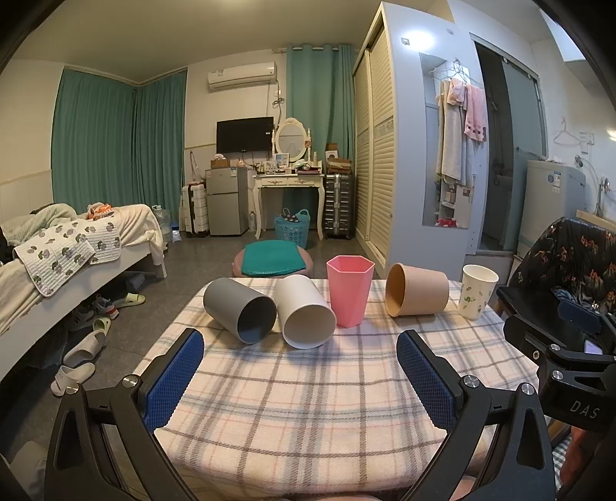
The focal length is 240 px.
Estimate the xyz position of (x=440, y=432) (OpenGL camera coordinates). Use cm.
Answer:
(14.3, -17.0, -16.1)

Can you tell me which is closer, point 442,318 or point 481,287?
point 481,287

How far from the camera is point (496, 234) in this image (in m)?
2.050

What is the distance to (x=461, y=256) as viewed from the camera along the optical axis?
1.394 metres

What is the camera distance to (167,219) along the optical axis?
259.4 cm

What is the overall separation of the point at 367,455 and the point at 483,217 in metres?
1.787

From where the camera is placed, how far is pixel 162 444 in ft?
0.497

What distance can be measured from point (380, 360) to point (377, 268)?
5.098 ft

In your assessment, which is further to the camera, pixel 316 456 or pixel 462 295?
pixel 462 295

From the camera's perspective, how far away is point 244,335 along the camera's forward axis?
0.321 meters

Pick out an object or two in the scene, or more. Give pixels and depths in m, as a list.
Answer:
- white dressing table [289, 181]: 2.386 m
- desk [308, 424]: 0.195 m

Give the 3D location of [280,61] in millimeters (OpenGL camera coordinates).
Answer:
(-242, 2579, -2193)

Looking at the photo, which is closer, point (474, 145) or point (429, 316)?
point (429, 316)

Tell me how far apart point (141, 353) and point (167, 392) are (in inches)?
45.59

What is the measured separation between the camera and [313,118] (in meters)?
2.458

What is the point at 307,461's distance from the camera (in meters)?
0.155

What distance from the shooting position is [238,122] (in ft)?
8.177

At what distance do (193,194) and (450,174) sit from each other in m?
2.585
